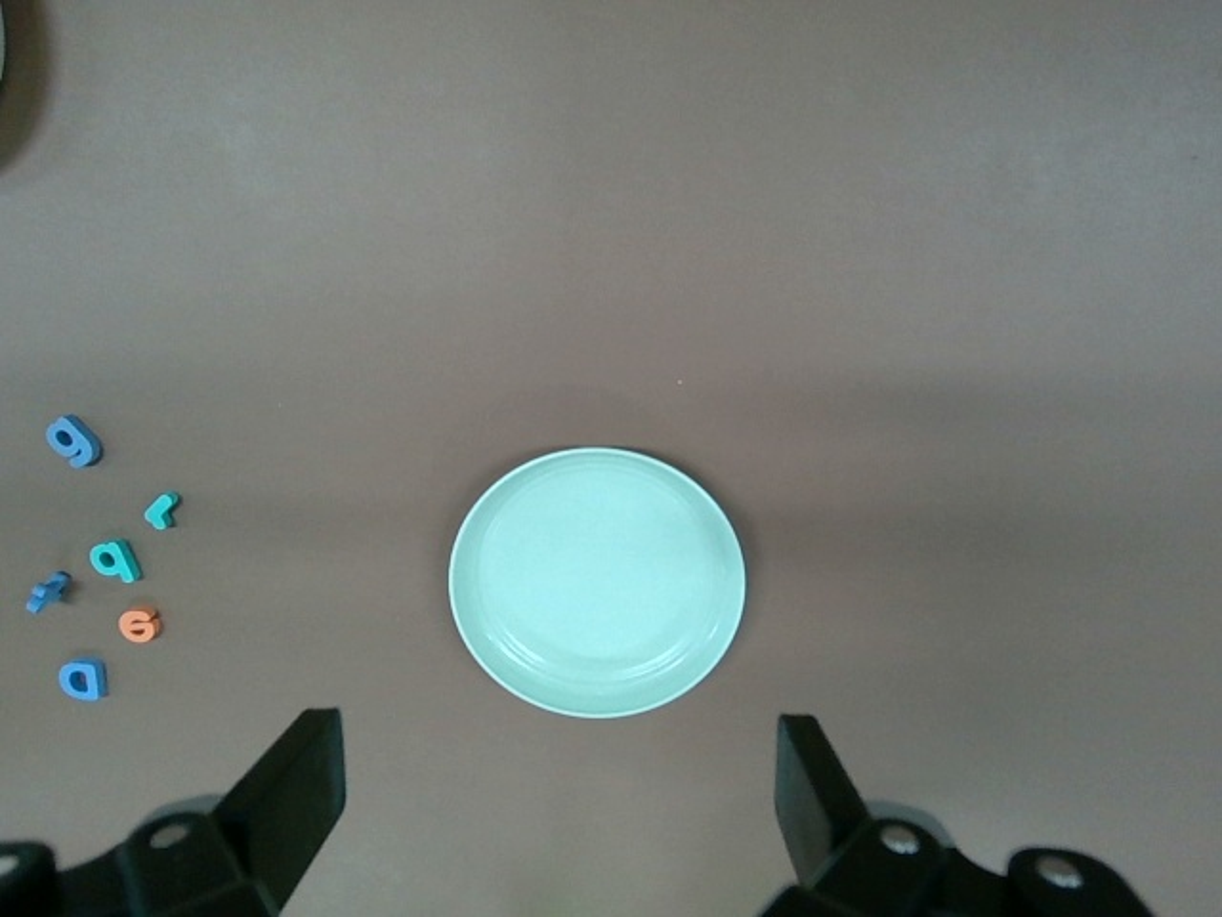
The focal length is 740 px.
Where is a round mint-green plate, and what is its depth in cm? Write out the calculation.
Pixel: (600, 574)
Edges: (449, 582), (743, 582)
Size in the image = 743 − 449 = 294 px
Real size ≈ 19.8 cm
Distance from the camera = focal length × real size ÷ size in the image = 740 × 19.8 ÷ 294 = 49.8 cm
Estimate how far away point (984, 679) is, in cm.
53.4
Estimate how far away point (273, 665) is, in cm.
54.7
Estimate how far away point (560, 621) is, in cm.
52.5
